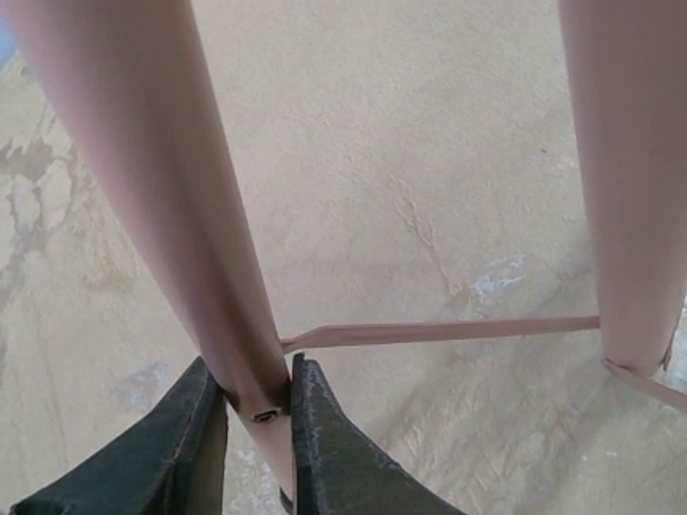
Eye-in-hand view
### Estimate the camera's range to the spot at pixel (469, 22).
32.2 centimeters

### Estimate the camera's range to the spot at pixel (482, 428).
26.4 centimeters

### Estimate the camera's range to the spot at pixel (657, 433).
24.4 centimeters

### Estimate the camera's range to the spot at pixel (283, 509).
28.1 centimeters

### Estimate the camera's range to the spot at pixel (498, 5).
31.9 centimeters

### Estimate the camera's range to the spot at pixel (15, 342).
36.3 centimeters

